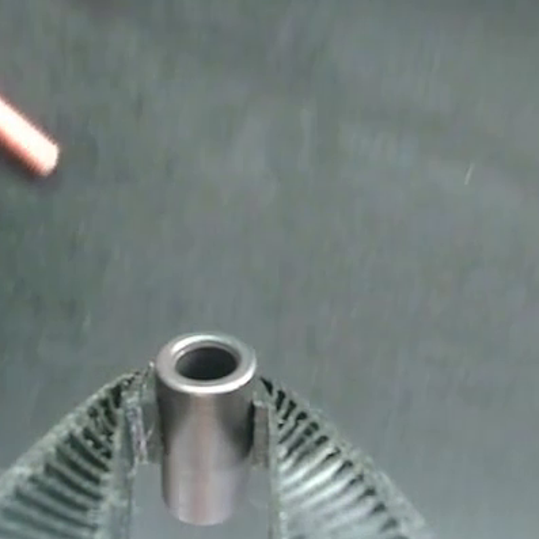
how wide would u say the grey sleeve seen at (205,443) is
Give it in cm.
1.8 cm
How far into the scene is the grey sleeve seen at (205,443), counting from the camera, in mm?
120 mm
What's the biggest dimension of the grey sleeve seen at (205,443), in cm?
4.1 cm
